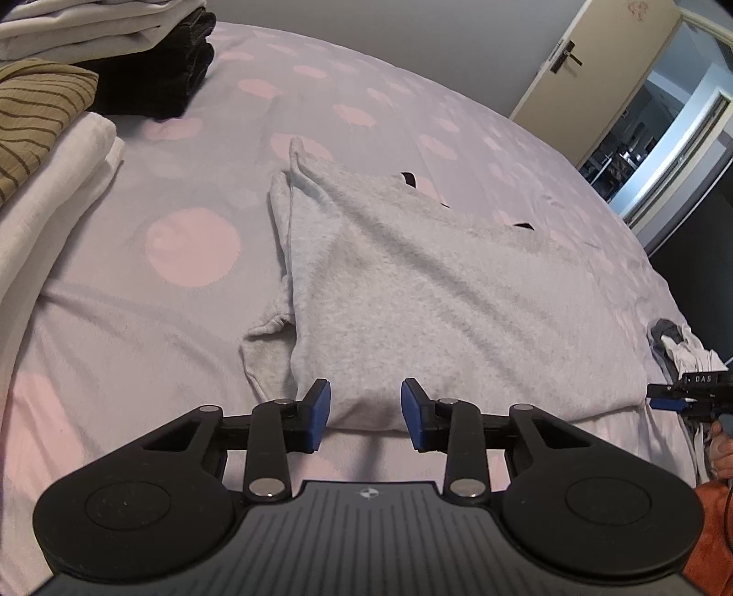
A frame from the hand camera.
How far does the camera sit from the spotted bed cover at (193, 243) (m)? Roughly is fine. The spotted bed cover at (193, 243) sits about 0.21 meters away.
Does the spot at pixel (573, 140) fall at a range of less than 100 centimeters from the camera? Nope.
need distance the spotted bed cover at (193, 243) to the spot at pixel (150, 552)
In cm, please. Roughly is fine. Approximately 21 centimeters.
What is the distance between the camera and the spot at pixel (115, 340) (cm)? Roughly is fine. 15 centimeters.
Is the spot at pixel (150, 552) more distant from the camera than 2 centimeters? Yep.
